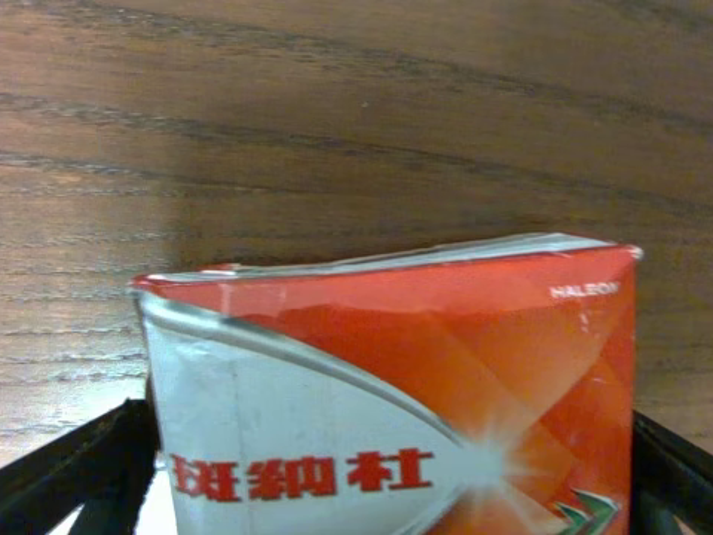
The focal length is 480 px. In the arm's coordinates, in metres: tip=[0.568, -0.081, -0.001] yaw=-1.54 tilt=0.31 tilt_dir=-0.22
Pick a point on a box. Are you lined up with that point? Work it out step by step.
Box: at (391, 388)
Going straight down, the gripper lands at: (374, 442)
Gap right in the picture ~ 0.000 m
Gap up in the picture ~ 0.021 m
Picture right, in the arm's axes = (cos(yaw), sin(yaw)) = (cos(-1.54), sin(-1.54)) = (0.031, -1.000)
Picture up, in the arm's axes = (-sin(yaw), cos(yaw)) = (1.000, 0.031)
Move = gap right * picture right + gap up * picture up = 0.000 * (0.031, -1.000) + 0.021 * (1.000, 0.031) = (0.021, 0.001) m
Target = tip + move = (0.568, -0.081) + (0.021, 0.001) = (0.589, -0.080) m
Distance to move = sqrt(0.021**2 + 0.001**2) = 0.021 m
Lined up (within 0.02 m)? 0.021 >= 0.02, so no
